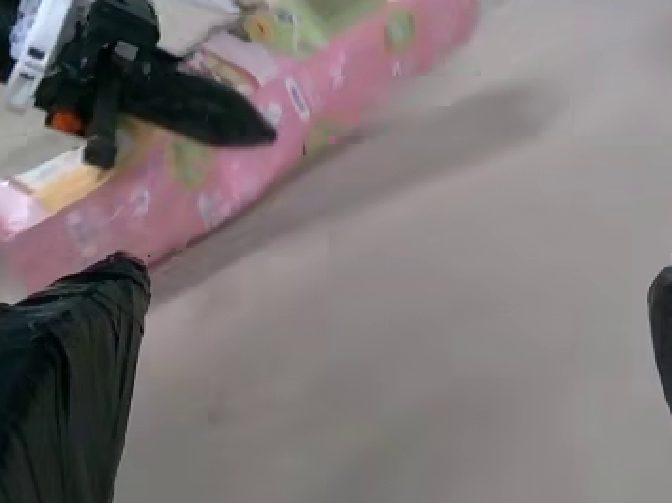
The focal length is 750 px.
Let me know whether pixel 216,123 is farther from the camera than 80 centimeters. no
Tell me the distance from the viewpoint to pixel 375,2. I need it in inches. Its depth is about 14 inches.
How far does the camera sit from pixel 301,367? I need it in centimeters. Somewhere near 31 centimeters.
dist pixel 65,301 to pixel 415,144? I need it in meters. Estimated: 0.38 meters.
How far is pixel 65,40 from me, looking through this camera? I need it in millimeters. I'd say 284 millimeters.
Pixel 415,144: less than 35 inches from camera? yes
